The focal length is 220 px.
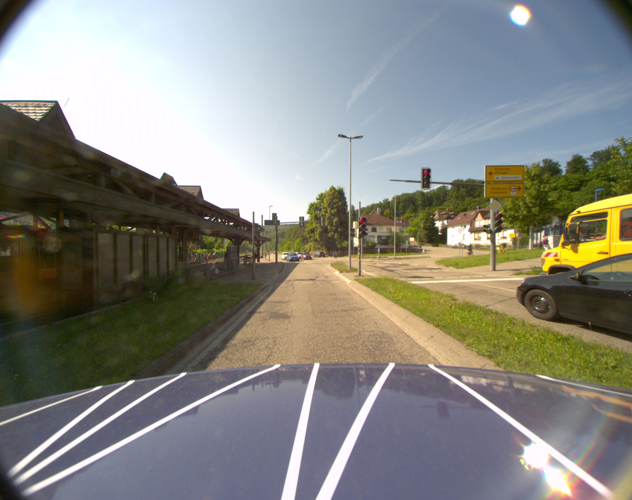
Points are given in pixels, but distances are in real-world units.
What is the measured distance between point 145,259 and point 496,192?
1787cm

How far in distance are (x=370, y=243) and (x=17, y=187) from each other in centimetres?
4894

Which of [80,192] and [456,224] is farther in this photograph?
[456,224]

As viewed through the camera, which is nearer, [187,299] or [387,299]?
[387,299]

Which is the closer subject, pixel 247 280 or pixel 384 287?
pixel 384 287

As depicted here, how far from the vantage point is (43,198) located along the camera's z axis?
169 inches

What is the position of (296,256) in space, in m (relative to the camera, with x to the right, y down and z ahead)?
(-3.32, 0.62, 35.04)

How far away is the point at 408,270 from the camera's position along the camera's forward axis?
54.9 feet

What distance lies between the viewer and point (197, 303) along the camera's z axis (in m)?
6.95

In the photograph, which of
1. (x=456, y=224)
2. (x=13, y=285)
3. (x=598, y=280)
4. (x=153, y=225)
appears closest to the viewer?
(x=598, y=280)

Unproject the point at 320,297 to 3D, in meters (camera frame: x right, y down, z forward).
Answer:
(0.11, 1.62, 7.94)

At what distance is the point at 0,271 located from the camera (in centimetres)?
1054

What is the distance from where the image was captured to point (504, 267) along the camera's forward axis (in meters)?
14.8

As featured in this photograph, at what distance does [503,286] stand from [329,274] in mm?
9456

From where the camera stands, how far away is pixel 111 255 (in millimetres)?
6356

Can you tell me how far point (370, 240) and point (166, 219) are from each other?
45619mm

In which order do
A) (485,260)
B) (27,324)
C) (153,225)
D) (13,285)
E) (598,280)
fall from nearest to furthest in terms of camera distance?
(598,280) → (27,324) → (153,225) → (13,285) → (485,260)

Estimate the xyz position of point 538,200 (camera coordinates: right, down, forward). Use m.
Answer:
(22.18, -5.26, 22.30)

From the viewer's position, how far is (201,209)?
571 inches

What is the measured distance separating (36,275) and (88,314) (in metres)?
11.3

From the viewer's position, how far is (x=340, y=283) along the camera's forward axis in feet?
36.5

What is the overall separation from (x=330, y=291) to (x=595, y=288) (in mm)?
6890

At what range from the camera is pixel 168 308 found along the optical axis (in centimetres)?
637
